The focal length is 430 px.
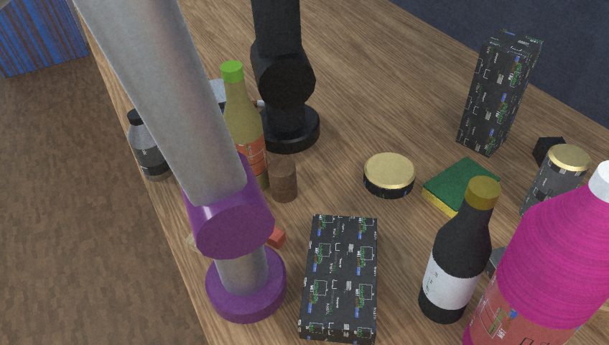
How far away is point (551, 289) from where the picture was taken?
353 mm

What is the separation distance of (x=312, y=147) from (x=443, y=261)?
15.27 inches

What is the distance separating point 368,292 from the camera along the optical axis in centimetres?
54.8

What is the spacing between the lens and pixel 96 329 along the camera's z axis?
4.833ft

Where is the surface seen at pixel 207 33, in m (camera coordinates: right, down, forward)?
(-0.257, -0.370, 1.137)

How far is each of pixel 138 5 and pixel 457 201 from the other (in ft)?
1.776

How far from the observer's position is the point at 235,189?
42.4 cm

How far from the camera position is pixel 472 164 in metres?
0.718

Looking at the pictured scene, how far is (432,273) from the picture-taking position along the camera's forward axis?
1.649 ft

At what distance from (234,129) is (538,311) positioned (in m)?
0.438

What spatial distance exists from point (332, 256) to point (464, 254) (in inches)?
7.54

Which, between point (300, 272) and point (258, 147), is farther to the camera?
point (258, 147)

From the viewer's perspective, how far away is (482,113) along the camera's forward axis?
71.9cm

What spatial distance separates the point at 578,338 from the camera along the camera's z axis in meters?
0.533

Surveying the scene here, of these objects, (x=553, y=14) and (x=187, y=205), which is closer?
(x=187, y=205)

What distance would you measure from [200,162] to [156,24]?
0.422 feet

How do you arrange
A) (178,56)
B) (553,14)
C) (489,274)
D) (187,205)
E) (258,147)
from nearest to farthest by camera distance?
(178,56), (187,205), (489,274), (258,147), (553,14)

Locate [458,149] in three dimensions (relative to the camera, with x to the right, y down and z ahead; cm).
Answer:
(28.2, -4.3, 78.2)

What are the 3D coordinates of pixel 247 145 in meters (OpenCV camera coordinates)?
(-0.087, -0.041, 0.647)

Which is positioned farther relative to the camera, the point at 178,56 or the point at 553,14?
the point at 553,14

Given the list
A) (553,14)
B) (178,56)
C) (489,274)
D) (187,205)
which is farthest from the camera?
(553,14)

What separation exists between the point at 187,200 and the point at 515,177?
1.822 feet

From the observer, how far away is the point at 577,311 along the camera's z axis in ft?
1.185
